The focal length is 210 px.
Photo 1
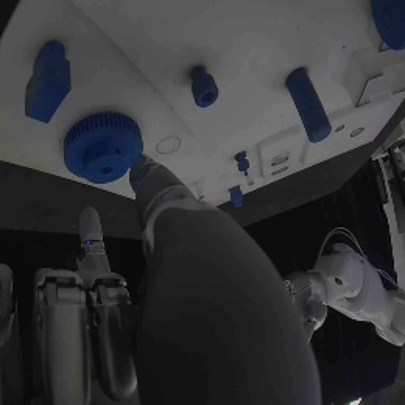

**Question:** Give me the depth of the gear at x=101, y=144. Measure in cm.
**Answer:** 12.7 centimetres

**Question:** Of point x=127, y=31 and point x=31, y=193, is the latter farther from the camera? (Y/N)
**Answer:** Y

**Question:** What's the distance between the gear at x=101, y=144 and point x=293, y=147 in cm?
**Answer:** 22.2 centimetres

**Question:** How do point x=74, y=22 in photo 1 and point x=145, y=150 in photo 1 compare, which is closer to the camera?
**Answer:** Point x=74, y=22 in photo 1

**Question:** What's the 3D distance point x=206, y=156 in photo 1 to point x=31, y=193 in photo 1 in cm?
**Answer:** 18.9 centimetres

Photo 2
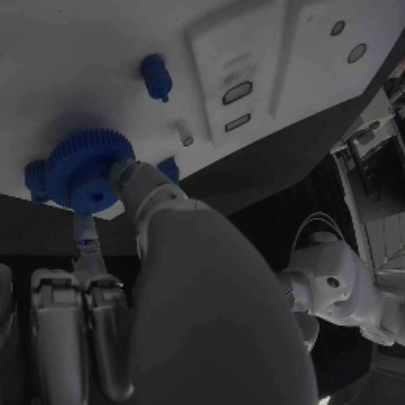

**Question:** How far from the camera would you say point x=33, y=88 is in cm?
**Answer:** 7.6 centimetres

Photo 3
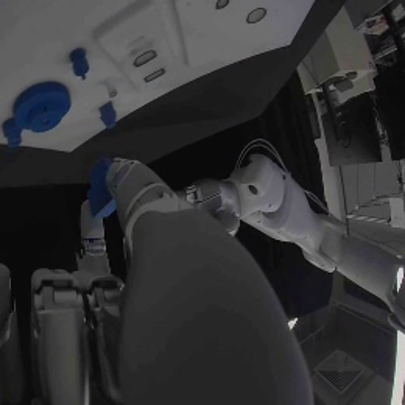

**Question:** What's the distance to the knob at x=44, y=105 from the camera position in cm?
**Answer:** 15.5 centimetres

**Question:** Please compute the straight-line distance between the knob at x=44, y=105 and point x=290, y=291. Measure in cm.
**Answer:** 158.7 centimetres

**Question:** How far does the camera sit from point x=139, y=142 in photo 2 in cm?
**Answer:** 16.4 centimetres

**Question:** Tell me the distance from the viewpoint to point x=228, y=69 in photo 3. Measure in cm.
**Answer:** 31.5 centimetres

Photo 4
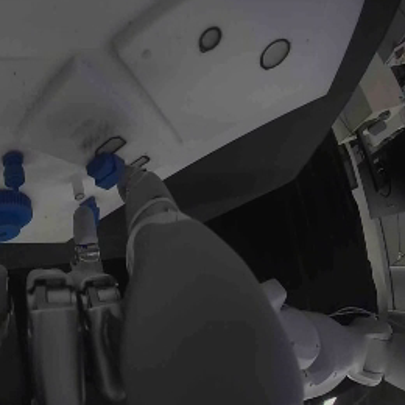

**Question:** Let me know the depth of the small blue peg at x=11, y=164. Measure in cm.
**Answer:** 9.1 centimetres

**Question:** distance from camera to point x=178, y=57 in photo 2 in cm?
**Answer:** 11.3 centimetres

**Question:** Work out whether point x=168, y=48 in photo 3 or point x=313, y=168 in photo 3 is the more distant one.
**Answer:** Point x=313, y=168 in photo 3

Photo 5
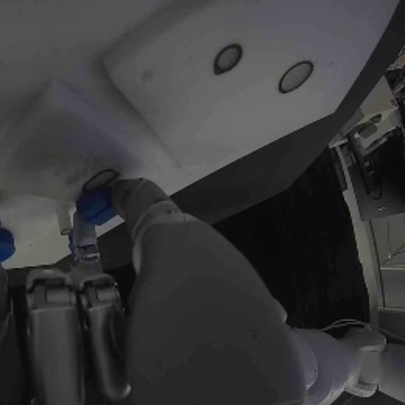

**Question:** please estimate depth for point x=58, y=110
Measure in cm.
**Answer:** 5.9 centimetres

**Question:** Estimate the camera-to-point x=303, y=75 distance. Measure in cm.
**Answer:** 11.0 centimetres

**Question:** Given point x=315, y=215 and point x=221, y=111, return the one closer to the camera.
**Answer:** Point x=221, y=111

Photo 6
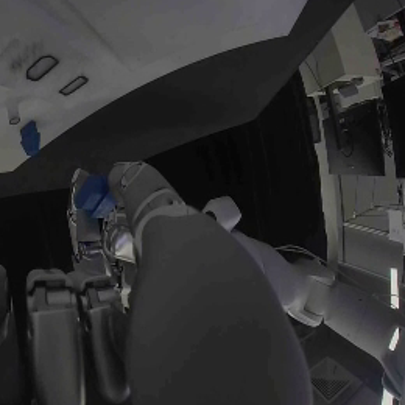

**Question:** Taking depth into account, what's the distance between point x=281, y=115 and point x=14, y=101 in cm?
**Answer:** 151.1 centimetres

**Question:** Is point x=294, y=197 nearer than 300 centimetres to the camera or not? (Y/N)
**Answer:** Y

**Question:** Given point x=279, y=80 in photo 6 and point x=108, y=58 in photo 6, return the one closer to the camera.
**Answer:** Point x=108, y=58 in photo 6

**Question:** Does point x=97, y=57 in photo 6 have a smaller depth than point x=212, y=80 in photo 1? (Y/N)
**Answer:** N

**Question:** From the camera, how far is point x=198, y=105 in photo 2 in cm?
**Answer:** 16.0 centimetres

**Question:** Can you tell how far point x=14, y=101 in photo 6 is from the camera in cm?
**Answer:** 11.7 centimetres

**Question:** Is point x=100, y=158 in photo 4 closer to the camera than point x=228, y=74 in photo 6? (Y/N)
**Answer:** Y

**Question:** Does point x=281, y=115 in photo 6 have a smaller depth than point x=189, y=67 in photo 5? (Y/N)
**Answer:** N

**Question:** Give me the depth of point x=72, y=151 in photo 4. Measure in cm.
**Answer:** 11.7 centimetres

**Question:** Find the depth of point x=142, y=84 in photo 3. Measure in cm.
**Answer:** 23.7 centimetres

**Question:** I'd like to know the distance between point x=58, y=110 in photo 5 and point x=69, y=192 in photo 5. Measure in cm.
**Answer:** 5.7 centimetres

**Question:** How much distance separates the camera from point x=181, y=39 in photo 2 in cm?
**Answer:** 10.4 centimetres

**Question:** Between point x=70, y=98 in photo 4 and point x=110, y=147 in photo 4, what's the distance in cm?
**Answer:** 4.9 centimetres

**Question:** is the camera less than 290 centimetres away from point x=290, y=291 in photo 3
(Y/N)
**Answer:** Y

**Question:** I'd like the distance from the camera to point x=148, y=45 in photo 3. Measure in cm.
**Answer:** 17.8 centimetres

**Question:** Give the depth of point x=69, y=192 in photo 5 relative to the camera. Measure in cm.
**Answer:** 10.4 centimetres

